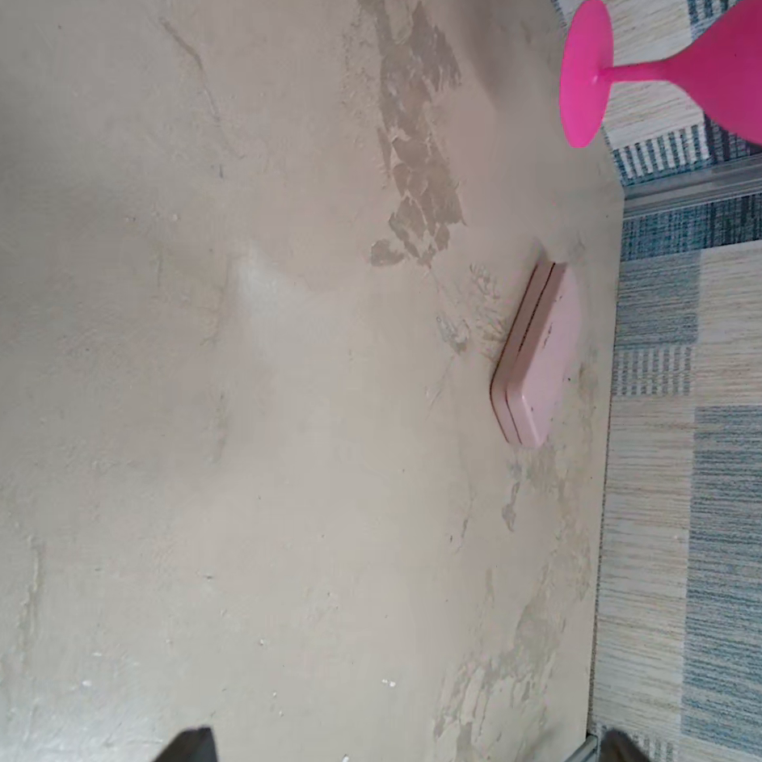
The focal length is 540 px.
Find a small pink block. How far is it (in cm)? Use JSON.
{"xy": [532, 373], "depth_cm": 42.0}
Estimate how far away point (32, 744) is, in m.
0.165
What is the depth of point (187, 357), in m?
0.205
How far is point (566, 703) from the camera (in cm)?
61.7
